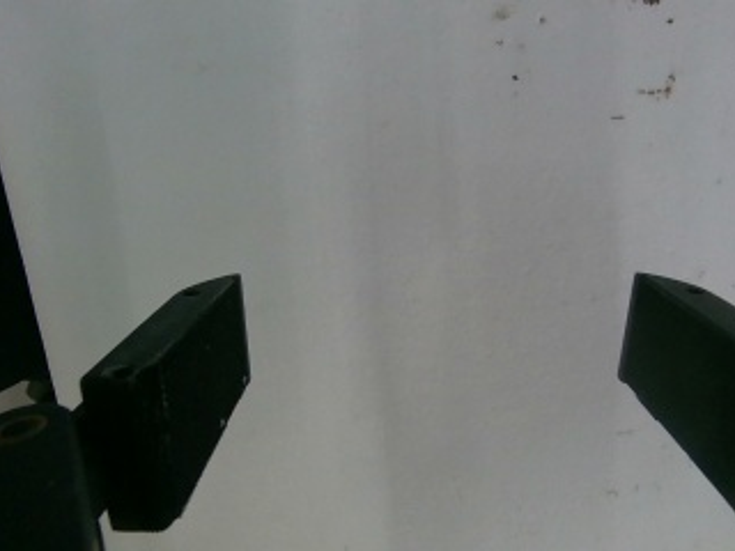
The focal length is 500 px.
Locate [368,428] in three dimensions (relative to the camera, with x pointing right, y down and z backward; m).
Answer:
(0.001, 0.060, -0.196)

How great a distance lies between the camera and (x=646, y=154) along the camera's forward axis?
180 millimetres

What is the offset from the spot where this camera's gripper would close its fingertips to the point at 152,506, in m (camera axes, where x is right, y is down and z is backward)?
(-0.044, 0.027, 0.040)

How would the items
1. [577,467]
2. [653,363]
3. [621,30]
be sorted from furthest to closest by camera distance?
1. [577,467]
2. [621,30]
3. [653,363]

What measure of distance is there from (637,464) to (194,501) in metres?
0.18

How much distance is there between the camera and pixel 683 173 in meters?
0.18

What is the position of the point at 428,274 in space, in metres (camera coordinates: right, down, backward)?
(0.023, 0.000, -0.187)

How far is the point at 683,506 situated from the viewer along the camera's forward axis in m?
0.20

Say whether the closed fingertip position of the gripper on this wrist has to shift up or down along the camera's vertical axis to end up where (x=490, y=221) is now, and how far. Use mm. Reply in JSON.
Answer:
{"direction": "up", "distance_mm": 26}

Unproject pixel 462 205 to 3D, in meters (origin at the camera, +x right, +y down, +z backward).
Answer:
(0.035, -0.026, -0.183)

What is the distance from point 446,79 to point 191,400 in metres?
0.14

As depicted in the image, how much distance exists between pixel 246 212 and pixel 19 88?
8.8 centimetres

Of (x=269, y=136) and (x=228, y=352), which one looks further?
(x=269, y=136)

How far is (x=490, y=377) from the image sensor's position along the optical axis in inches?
7.61

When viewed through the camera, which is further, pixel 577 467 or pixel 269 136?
pixel 577 467

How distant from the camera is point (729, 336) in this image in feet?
0.23

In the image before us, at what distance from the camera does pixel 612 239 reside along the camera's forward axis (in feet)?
0.61

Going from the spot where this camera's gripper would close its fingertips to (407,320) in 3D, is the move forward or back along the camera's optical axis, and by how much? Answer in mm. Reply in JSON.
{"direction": "forward", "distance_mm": 78}

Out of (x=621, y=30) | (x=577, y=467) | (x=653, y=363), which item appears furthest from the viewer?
(x=577, y=467)

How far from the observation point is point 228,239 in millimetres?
185

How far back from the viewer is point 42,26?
0.571ft

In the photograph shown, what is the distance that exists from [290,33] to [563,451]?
190 mm

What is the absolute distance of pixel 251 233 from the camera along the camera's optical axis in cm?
18.5

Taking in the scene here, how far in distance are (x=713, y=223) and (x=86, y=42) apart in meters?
0.24

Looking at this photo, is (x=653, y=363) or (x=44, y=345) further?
(x=44, y=345)

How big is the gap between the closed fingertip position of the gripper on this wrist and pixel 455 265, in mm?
78

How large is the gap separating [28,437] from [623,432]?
0.665 feet
